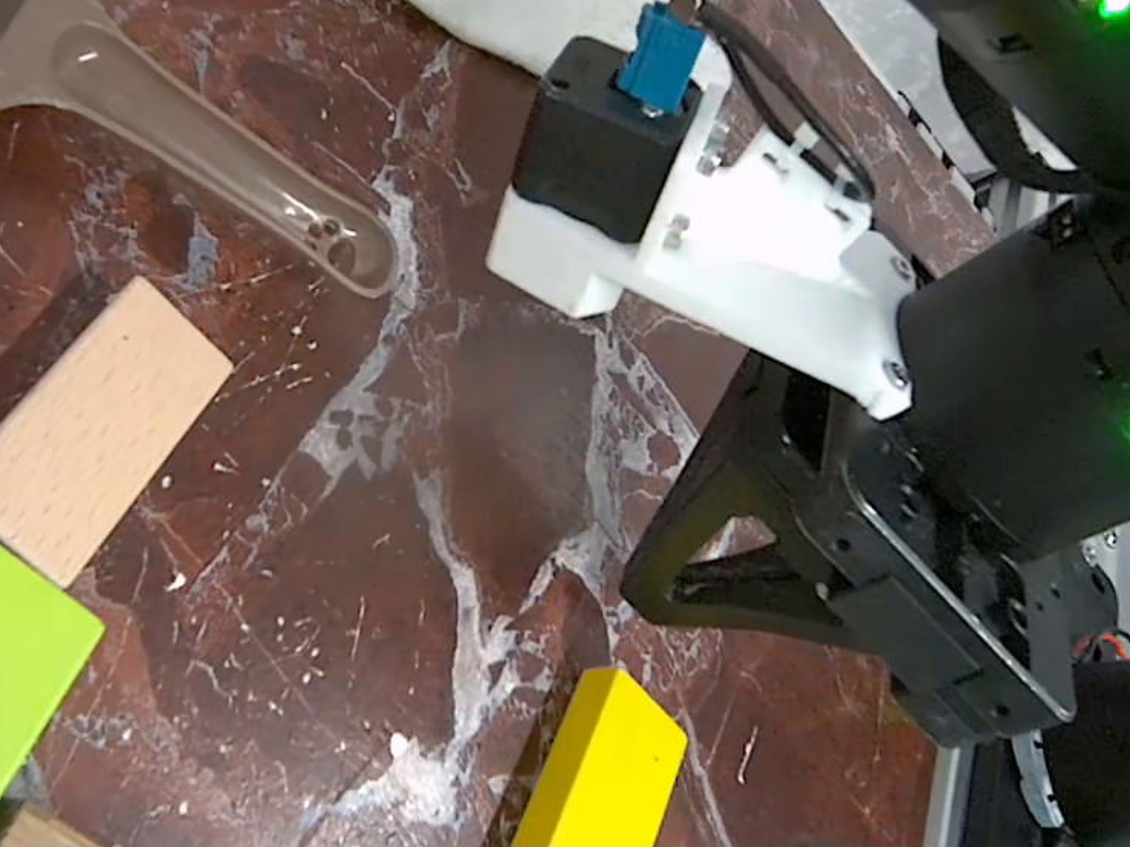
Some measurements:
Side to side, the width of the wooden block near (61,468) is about 29 mm.
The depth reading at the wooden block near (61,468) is 206 mm.
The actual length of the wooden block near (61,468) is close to 57 mm.
